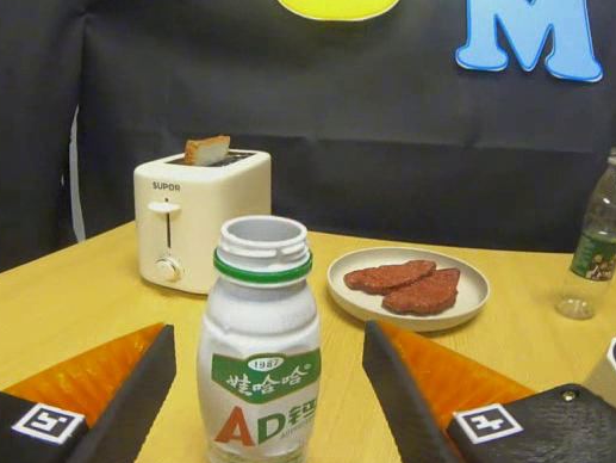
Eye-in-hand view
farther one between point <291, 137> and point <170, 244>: Point <291, 137>
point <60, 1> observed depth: 60.1 cm
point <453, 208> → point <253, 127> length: 43.6 cm
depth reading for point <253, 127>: 74.2 cm
